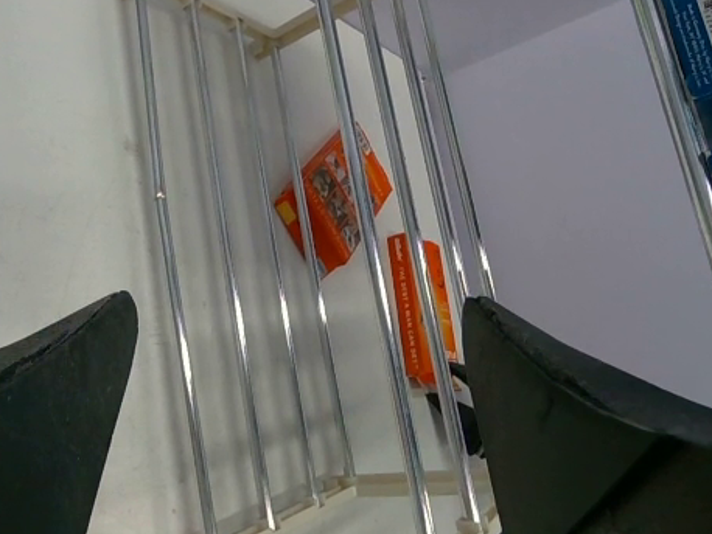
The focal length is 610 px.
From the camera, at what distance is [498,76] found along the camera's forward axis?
1.014 metres

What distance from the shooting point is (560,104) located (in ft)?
3.160

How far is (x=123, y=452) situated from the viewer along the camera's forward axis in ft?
1.295

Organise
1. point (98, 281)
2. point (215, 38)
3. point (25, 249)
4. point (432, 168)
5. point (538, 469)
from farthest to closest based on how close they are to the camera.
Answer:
point (215, 38) > point (432, 168) > point (98, 281) > point (25, 249) > point (538, 469)

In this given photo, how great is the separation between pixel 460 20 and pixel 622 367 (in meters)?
0.560

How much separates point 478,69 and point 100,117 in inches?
29.48

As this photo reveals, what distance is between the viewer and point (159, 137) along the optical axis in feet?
1.496

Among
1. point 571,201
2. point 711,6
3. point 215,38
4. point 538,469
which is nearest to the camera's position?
point 538,469

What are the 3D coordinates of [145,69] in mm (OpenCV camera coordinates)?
(-163, -153, 456)

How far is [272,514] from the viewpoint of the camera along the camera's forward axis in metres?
0.463

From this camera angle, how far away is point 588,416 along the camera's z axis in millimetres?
83

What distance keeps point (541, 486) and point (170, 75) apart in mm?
492

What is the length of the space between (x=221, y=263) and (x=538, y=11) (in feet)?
2.211

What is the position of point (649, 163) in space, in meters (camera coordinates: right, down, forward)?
(0.424, -0.151, 0.900)

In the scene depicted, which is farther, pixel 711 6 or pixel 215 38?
pixel 215 38

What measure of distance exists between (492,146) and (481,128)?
0.125ft

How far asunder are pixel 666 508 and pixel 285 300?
1.664 feet

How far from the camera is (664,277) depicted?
88.8 centimetres

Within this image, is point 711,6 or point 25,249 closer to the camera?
point 711,6

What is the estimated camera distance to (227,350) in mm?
496

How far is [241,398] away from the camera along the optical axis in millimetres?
496

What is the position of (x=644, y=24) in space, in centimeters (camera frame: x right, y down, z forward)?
(12.8, -10.8, 27.1)

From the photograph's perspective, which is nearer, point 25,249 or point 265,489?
point 25,249
